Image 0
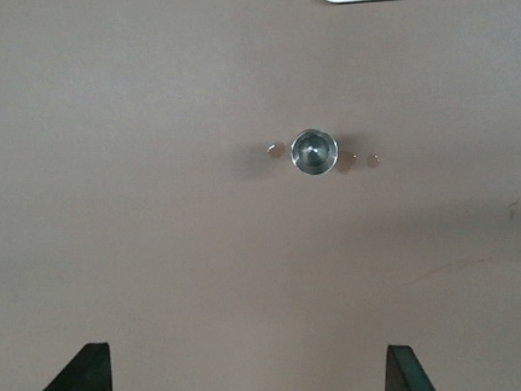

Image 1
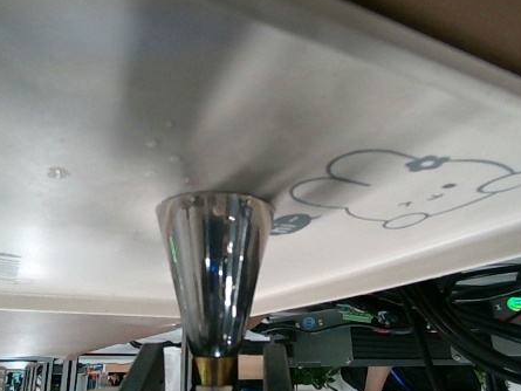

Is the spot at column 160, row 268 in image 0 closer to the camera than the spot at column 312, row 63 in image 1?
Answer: No.
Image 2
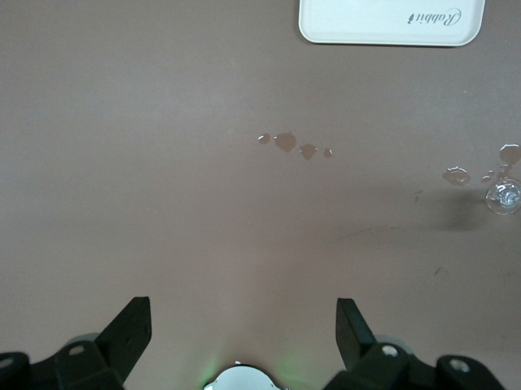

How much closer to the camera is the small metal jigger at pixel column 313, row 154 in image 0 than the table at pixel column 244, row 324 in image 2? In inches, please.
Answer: 3.7 inches.
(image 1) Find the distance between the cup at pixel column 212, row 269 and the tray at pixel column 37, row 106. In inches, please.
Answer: 2.7 inches.
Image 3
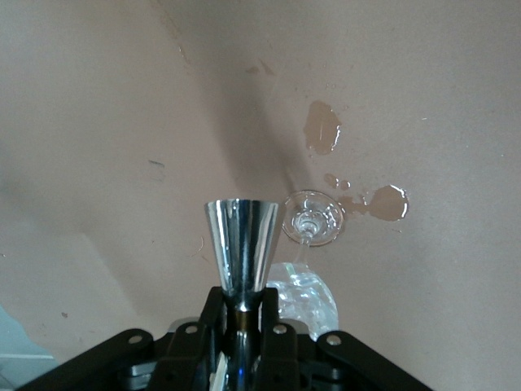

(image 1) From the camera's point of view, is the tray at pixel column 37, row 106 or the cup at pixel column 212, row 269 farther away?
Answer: The cup.
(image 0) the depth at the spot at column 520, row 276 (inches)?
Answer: 23.8 inches.
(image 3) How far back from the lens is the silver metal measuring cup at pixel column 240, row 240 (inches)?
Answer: 5.3 inches.
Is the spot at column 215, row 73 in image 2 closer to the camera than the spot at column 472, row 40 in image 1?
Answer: No.
